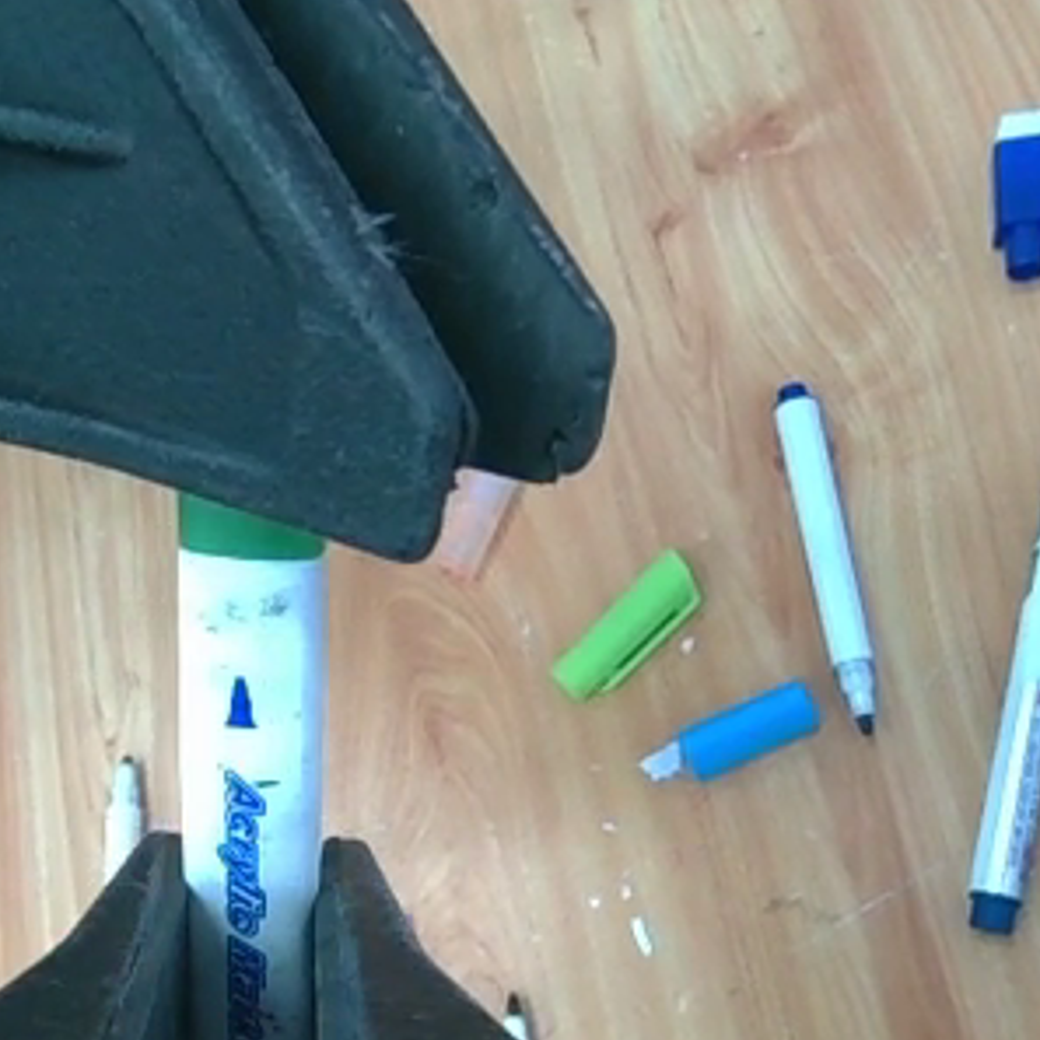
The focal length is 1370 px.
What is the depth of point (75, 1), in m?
0.10
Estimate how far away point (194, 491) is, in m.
0.11
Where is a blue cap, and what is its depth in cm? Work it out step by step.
Position in the image: (775, 719)
Endpoints: (681, 761), (811, 702)
Apparent size = √((811 - 681)² + (761 - 702)²) = 143 px
True size ≈ 3.2 cm
Distance = focal length × true size / apparent size = 1370 × 3.2 / 143 = 30.7 cm
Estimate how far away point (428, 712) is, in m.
0.35
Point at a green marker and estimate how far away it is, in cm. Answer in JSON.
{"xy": [246, 565], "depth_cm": 11.6}
